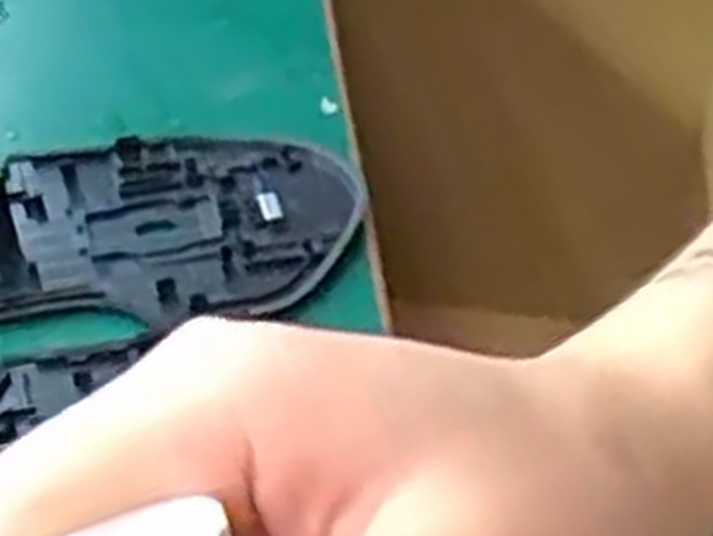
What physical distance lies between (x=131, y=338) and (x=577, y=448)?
5.71 inches

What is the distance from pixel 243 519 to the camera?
17.6cm

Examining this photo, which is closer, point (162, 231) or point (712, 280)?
point (712, 280)

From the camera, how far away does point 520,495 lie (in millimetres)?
183

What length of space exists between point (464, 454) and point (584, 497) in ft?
0.071

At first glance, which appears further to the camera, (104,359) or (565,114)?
(565,114)

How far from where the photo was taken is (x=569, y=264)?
150.3 centimetres

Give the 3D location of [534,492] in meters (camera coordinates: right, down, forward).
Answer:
(0.024, 0.031, 0.185)

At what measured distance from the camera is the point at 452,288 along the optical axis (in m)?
1.444

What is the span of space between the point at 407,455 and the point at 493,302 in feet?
4.277

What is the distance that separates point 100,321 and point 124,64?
0.116 meters

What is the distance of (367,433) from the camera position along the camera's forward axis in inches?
7.06

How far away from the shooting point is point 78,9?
43.2 centimetres

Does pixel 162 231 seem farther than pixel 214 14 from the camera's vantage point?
No

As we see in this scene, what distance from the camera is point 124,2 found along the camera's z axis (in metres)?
0.429

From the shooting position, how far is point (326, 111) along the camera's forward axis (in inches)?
15.34

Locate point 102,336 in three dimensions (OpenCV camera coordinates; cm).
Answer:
(-6.0, 1.6, 31.5)

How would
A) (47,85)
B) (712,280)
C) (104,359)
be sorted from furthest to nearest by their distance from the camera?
1. (47,85)
2. (104,359)
3. (712,280)

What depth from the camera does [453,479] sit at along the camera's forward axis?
0.589 ft

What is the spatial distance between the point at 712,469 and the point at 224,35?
0.247 meters

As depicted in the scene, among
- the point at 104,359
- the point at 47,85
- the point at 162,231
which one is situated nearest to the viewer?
the point at 104,359

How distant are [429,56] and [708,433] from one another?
1076 millimetres

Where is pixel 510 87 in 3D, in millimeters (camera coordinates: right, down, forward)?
(150, -177, 1353)
